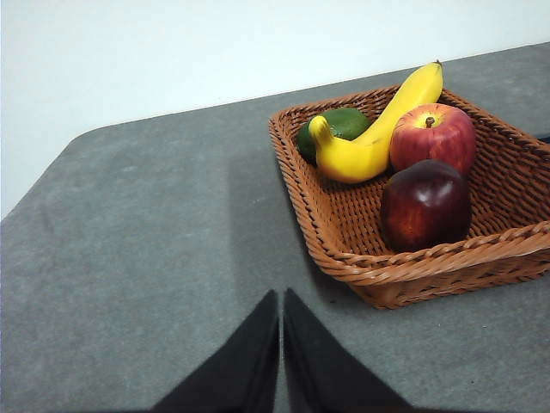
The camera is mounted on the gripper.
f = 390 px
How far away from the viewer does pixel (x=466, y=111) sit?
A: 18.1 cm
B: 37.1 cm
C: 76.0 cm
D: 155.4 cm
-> B
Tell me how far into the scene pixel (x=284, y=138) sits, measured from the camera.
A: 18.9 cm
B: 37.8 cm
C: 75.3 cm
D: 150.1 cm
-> B
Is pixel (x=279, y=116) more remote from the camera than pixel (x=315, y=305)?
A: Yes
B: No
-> A
